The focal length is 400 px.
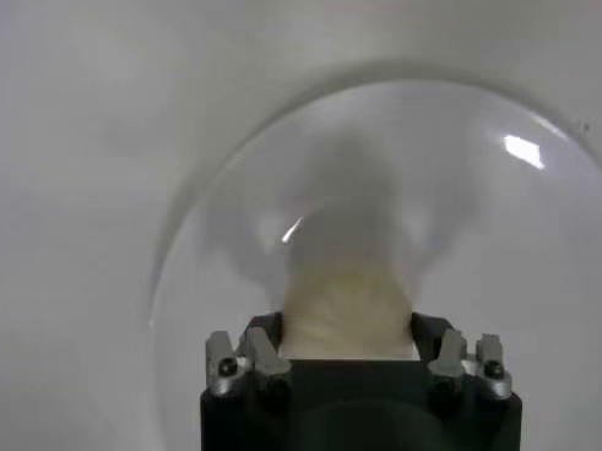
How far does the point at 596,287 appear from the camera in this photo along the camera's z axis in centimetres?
28.1

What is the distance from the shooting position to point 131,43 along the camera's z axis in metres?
0.262

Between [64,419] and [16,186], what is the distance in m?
0.152

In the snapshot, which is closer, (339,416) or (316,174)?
(339,416)

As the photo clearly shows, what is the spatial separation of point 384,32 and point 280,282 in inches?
7.24

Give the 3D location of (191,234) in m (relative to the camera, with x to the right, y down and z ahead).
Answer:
(-0.070, 0.006, 0.265)

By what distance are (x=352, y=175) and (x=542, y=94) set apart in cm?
15.2

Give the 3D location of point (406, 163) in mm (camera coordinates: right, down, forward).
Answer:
(72, -42, 270)

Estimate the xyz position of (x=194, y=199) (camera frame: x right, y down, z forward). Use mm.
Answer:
(-69, -17, 267)

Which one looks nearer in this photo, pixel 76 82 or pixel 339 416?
pixel 339 416

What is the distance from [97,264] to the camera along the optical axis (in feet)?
0.871

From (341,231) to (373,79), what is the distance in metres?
0.106

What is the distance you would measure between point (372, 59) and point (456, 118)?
71 mm

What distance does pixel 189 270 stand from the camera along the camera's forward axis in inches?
10.46

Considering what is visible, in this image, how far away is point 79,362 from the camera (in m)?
0.267

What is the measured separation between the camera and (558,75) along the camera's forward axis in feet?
0.909

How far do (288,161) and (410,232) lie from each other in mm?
96

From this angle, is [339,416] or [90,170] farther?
[90,170]

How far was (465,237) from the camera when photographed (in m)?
0.275

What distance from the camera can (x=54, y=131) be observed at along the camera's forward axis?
0.262m

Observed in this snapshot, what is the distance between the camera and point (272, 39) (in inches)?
10.49
